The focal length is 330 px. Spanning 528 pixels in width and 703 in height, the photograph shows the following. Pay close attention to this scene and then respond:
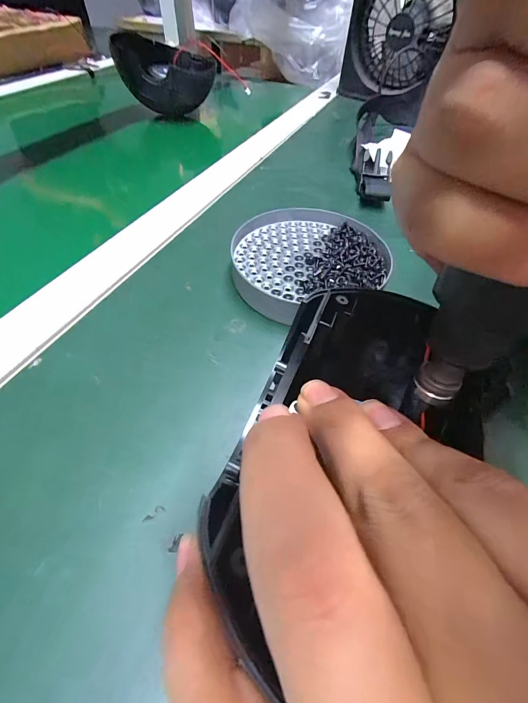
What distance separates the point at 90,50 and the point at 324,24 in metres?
0.471

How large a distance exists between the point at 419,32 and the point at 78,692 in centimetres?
87.8

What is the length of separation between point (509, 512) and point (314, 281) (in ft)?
0.577

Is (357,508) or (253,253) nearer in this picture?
(357,508)

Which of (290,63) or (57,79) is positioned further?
(290,63)

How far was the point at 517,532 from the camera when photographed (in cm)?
6.3

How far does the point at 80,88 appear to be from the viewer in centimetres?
57.9

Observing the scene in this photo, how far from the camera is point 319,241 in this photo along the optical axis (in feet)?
0.847

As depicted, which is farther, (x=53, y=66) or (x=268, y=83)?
(x=268, y=83)

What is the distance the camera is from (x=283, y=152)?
15.30 inches

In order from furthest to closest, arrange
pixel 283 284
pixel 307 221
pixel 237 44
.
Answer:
pixel 237 44 → pixel 307 221 → pixel 283 284

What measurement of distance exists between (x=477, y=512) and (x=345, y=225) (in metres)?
0.237

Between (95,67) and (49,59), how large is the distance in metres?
0.072

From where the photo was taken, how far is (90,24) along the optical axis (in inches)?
35.75

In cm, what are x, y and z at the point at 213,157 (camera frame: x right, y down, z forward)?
(-7.9, -30.2, 51.1)

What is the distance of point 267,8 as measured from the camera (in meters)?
0.713

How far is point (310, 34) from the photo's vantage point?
0.693m

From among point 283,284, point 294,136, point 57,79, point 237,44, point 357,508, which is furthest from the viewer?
point 237,44

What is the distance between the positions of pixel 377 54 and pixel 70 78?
0.512 meters

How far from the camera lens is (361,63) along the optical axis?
0.496 metres

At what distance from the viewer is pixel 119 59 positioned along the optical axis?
1.339 feet

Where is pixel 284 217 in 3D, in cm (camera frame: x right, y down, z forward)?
(1.7, -11.0, 27.0)

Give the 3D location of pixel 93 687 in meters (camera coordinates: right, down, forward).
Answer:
(-0.180, 0.355, 0.347)
